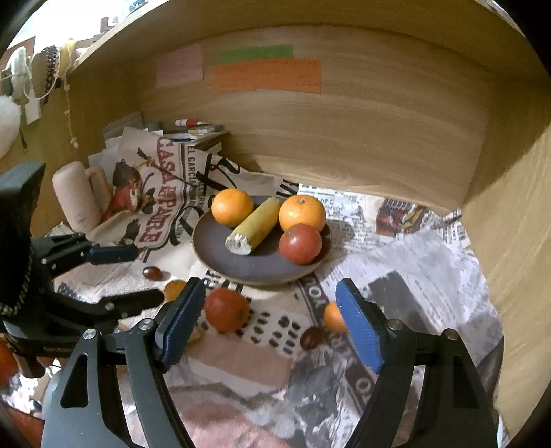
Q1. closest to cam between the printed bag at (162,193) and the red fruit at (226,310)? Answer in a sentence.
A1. In the comparison between the printed bag at (162,193) and the red fruit at (226,310), the closer to the camera is the red fruit.

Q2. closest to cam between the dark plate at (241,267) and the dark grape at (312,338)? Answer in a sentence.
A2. In the comparison between the dark plate at (241,267) and the dark grape at (312,338), the closer to the camera is the dark grape.

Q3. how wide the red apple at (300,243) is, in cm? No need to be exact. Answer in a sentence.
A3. The physical width of the red apple at (300,243) comes out to 5 cm.

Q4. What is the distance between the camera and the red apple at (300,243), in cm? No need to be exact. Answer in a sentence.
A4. The camera is separated from the red apple at (300,243) by 24 cm.

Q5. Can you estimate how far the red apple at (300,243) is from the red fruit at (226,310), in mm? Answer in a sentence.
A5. The segment joining the red fruit at (226,310) and the red apple at (300,243) has a length of 111 mm.

